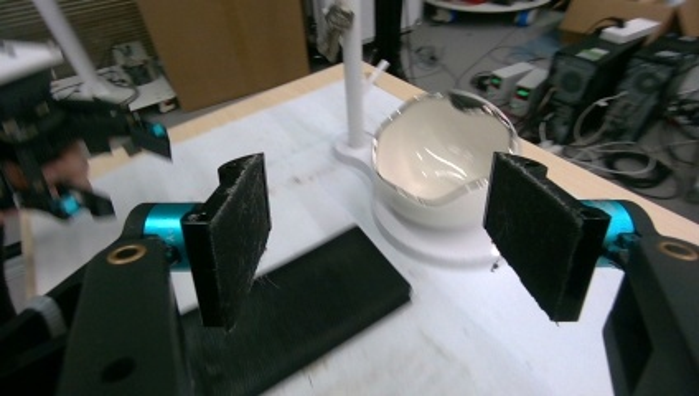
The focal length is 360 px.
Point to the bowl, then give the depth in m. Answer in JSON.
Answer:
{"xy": [442, 169], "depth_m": 0.375}

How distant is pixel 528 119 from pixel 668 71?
462mm

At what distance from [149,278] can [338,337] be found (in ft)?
0.78

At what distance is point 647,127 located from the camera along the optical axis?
1.47m

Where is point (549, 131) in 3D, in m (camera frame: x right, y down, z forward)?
(0.853, -0.286, 1.507)

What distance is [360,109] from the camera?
425 millimetres

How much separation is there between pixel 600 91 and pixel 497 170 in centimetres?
163.3

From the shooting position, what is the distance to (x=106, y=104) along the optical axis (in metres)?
0.32

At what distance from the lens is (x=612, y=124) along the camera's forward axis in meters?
1.46

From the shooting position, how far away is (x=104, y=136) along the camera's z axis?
32.2cm

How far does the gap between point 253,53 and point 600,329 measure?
191.7 centimetres

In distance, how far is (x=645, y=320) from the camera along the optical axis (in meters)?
0.06

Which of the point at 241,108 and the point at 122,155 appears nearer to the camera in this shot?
the point at 122,155

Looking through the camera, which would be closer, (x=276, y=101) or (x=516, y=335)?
(x=516, y=335)

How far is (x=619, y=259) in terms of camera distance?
0.248 feet

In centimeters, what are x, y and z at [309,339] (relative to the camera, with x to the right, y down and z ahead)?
(-3.0, 10.9, 27.6)

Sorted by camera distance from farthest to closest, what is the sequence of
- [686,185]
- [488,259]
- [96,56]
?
[96,56], [686,185], [488,259]

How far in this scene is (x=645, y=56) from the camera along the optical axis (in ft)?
4.31
